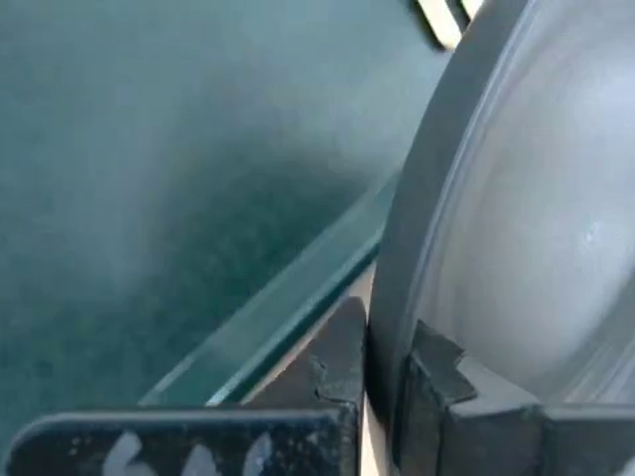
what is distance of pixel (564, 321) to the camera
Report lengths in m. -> Approximately 0.165 m.
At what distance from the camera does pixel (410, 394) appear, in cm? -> It's roughly 7.1 cm from the lens.
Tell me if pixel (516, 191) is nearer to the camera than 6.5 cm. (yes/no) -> No.
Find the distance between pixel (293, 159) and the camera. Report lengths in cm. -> Roughly 22.8 cm.
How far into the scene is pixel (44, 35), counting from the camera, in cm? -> Roughly 17.8 cm from the viewpoint.
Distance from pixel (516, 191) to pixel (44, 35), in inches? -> 7.6 in
